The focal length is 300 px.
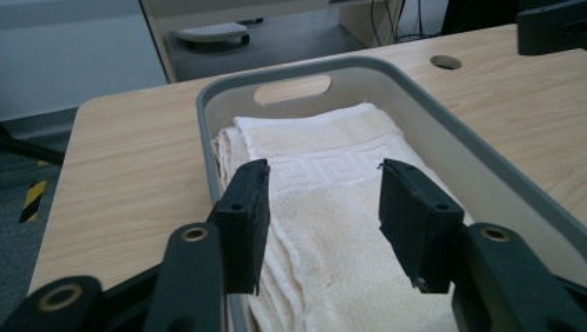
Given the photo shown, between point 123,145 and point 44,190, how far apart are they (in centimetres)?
107.7

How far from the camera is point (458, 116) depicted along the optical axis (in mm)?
384

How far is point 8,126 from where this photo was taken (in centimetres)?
122.1

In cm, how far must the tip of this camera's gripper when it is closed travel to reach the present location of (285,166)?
13.8

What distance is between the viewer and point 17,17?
100.8 centimetres

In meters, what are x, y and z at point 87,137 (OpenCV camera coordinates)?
(-0.251, -0.035, 0.364)

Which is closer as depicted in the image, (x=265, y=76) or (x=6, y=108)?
(x=265, y=76)

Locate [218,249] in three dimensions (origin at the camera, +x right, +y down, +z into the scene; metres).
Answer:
(-0.016, 0.017, 0.062)

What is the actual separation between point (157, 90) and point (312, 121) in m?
0.27

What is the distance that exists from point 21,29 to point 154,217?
47.86 inches

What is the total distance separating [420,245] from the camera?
75mm

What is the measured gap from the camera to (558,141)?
0.35m

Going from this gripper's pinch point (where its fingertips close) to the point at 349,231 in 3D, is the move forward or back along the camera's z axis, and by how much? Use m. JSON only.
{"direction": "forward", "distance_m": 0.100}

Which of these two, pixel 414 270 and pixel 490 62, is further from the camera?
pixel 490 62

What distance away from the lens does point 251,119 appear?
27.7 cm

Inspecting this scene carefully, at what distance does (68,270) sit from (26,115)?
135.1 centimetres

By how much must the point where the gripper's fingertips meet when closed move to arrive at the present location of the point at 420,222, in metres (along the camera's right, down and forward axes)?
(0.022, 0.007, -0.039)

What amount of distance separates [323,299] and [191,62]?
1713 mm

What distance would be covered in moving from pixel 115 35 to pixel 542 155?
4.417 ft

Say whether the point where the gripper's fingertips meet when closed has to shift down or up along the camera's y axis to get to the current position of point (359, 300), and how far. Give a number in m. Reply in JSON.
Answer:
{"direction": "down", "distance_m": 0.076}

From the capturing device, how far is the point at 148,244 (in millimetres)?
263

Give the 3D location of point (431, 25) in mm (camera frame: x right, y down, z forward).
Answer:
(791, -810, 1717)

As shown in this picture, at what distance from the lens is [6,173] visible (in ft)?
3.84

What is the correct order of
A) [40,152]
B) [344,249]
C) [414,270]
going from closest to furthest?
1. [414,270]
2. [344,249]
3. [40,152]

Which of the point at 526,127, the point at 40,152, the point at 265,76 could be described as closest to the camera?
the point at 265,76

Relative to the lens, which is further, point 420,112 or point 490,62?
point 490,62

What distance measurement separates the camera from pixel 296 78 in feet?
1.00
